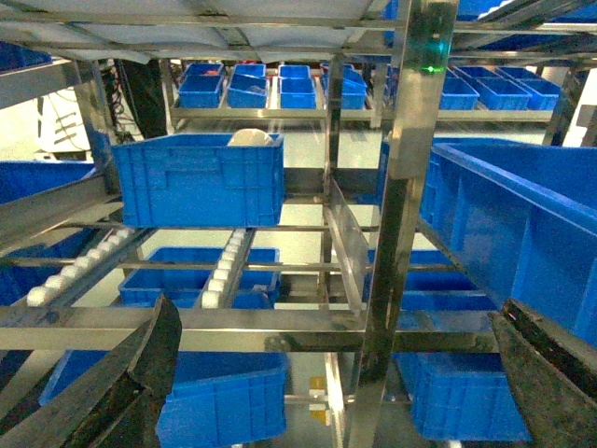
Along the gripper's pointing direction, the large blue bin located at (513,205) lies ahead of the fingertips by 324 millimeters.
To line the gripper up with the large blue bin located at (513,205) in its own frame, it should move 235 millimeters to the right and 129 millimeters down.
